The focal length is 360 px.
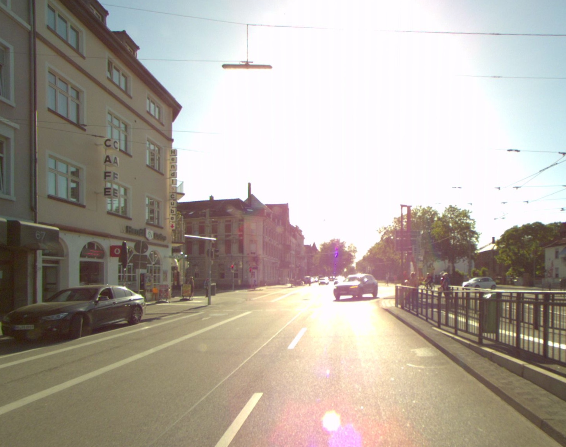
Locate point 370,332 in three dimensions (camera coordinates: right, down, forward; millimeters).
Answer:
(2587, 3153, 9746)

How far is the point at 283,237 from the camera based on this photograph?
77.0 metres

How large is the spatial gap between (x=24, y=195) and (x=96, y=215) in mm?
4082

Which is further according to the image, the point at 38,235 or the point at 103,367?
the point at 38,235

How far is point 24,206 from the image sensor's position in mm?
16341

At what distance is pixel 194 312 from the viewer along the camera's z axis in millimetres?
17721

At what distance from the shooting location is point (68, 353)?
29.1 feet

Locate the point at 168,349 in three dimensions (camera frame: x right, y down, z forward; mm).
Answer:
(-2714, 3096, 8747)

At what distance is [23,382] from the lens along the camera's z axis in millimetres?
6541

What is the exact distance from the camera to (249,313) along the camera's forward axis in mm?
16643

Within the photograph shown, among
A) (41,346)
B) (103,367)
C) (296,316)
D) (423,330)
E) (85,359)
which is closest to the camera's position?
(103,367)

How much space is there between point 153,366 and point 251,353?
1946mm

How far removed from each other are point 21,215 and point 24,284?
276cm

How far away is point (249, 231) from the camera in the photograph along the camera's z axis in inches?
2273

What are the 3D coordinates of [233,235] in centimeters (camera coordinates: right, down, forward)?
(-726, 219, 5824)

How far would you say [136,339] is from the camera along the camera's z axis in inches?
410

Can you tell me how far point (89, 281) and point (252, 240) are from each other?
36.9 metres

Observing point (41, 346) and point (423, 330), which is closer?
point (423, 330)

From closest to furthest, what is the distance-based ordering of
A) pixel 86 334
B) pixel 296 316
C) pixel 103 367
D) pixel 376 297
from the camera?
pixel 103 367 → pixel 86 334 → pixel 296 316 → pixel 376 297

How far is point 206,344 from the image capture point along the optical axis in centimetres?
919

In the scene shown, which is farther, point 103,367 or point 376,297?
point 376,297

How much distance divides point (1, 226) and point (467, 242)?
75065 mm

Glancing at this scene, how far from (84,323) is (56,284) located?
8.59m
